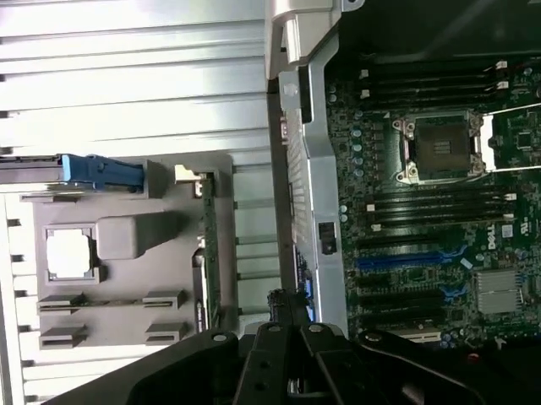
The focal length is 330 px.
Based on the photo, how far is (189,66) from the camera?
36.4 cm

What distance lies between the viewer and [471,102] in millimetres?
350

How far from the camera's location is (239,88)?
36.3 cm

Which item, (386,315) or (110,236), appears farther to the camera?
(386,315)

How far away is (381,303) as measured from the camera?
0.356m

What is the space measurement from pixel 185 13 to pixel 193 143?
143 mm

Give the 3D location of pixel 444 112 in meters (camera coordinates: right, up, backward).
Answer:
(0.186, 0.100, -0.351)

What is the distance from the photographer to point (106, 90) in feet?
1.198

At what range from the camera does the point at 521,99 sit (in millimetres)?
353

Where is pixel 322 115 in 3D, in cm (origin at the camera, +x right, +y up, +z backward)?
(3.4, 6.0, -21.6)

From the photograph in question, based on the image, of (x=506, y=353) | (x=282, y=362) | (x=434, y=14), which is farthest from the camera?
(x=506, y=353)

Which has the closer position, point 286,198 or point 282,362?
point 282,362

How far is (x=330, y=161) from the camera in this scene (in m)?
0.201

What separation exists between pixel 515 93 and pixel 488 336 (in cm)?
26.5

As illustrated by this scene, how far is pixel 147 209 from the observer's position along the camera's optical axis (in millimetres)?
362

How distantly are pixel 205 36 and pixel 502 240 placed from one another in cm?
39.2

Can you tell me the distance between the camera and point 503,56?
1.137 feet

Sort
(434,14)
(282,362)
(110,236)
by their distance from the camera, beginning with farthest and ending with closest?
(434,14) > (110,236) > (282,362)

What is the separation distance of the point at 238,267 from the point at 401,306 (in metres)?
0.181

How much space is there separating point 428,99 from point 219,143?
0.228m

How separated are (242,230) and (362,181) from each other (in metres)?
0.140

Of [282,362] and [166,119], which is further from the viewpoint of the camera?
[166,119]

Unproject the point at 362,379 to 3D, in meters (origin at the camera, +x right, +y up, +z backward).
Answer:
(0.022, -0.041, -0.077)
